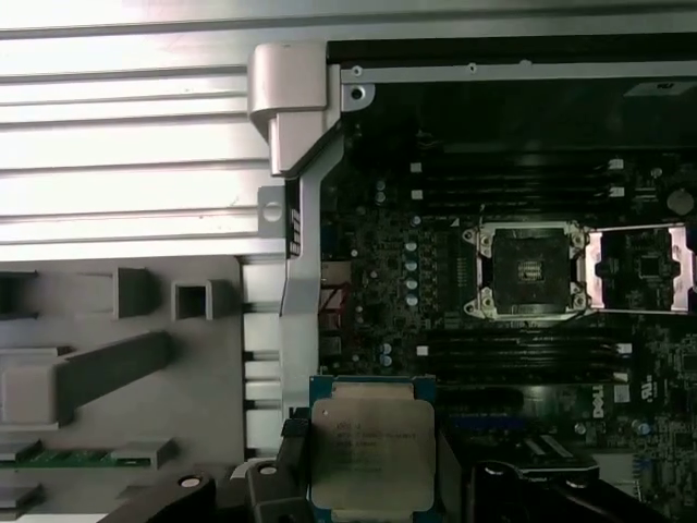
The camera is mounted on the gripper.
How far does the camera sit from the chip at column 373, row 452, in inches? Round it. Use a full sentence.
Seen from the camera, the chip at column 373, row 452 lies at a depth of 6 inches.
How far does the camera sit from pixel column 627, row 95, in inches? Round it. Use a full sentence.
Seen from the camera, pixel column 627, row 95 lies at a depth of 8 inches.
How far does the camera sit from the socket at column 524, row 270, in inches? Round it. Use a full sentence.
Seen from the camera, the socket at column 524, row 270 lies at a depth of 13 inches.
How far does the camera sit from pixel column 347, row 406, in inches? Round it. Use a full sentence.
Seen from the camera, pixel column 347, row 406 lies at a depth of 6 inches.
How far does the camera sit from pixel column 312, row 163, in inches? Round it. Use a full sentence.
Seen from the camera, pixel column 312, row 163 lies at a depth of 8 inches.
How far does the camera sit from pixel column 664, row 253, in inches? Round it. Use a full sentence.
Seen from the camera, pixel column 664, row 253 lies at a depth of 13 inches.
